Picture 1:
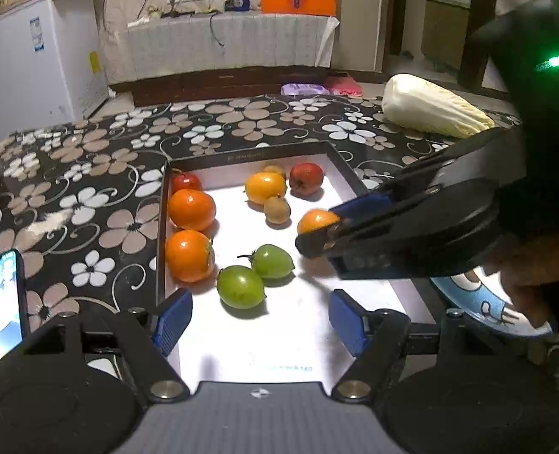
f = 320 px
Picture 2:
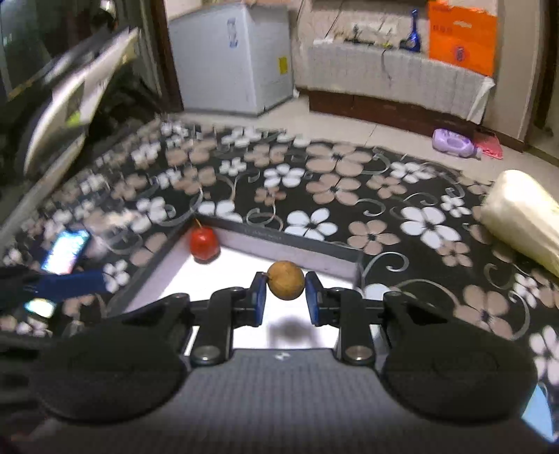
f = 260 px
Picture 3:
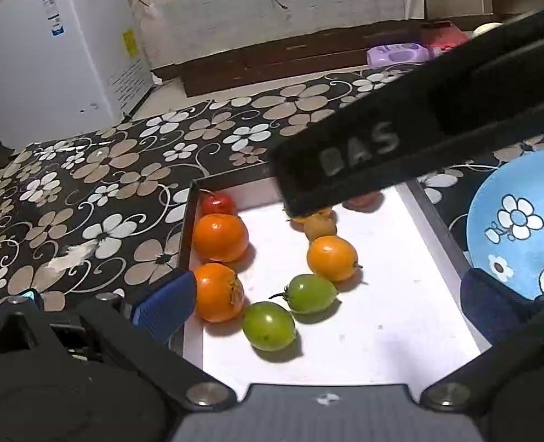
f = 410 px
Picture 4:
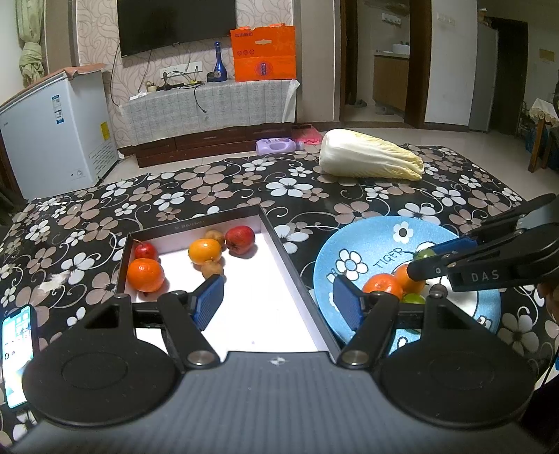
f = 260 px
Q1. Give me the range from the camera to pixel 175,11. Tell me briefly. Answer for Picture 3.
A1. Roughly 162.5 cm from the viewpoint.

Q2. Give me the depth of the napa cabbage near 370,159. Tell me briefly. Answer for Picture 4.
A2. I'd estimate 42.8 cm.

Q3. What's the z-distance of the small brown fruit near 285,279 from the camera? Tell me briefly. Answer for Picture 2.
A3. 13.1 cm from the camera.

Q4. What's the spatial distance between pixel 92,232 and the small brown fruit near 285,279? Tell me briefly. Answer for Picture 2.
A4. Looks like 33.8 cm.

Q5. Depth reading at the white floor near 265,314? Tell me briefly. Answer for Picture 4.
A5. Estimated at 23.9 cm.

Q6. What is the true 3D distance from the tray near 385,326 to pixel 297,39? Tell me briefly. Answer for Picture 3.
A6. The distance is about 167.8 cm.

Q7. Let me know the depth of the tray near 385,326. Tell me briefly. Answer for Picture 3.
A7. 24.2 cm, roughly.

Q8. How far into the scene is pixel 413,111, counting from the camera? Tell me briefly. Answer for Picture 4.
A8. That's 240.1 cm.

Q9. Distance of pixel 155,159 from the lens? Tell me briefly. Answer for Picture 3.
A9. I'd say 50.0 cm.

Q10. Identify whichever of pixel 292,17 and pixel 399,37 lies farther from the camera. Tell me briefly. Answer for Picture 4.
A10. Pixel 399,37 lies farther out.

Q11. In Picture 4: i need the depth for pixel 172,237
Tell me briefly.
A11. Its depth is about 30.8 cm.

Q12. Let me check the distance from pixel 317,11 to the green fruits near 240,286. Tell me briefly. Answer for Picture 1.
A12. Roughly 171.7 cm in a straight line.

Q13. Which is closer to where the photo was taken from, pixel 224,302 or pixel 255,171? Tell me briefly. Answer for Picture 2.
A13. Pixel 224,302.

